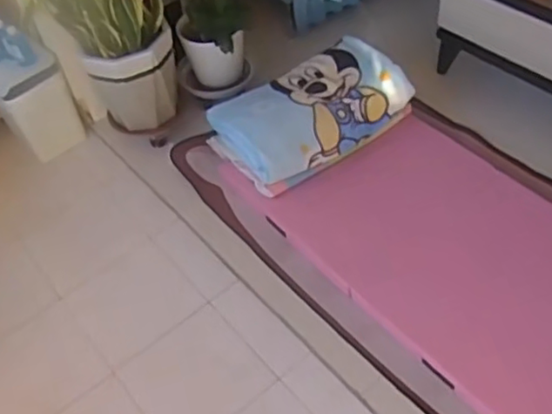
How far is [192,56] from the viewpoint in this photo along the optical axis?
2.034 meters

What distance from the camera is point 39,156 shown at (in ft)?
6.830

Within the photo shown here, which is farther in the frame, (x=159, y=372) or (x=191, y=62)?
(x=191, y=62)

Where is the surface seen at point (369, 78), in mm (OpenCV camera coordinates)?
(285, -392, 1879)

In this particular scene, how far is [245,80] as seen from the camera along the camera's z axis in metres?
2.156

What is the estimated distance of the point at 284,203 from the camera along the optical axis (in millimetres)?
1771

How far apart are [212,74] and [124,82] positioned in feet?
1.184

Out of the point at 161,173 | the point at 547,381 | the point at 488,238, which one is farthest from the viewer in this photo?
the point at 161,173

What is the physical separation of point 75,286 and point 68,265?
74 mm

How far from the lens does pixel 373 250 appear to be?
1658 millimetres

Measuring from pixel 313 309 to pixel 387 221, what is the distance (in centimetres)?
32.8

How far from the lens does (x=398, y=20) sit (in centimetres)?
242.0

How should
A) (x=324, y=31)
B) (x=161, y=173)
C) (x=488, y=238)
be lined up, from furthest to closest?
(x=324, y=31)
(x=161, y=173)
(x=488, y=238)

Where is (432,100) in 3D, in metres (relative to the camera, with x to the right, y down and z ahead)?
(0.606, -0.412, 2.394)

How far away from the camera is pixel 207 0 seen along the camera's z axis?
188.1 cm

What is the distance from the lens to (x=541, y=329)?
1589 millimetres

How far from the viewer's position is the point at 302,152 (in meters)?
1.756

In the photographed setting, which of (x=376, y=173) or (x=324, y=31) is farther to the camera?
(x=324, y=31)

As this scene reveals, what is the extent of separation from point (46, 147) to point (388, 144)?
1.119m

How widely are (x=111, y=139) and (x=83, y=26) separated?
51.8cm

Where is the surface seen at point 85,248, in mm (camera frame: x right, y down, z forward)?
(-564, 124, 1855)

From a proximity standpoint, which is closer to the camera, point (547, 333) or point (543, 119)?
point (547, 333)

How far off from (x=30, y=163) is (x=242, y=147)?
2.585 ft
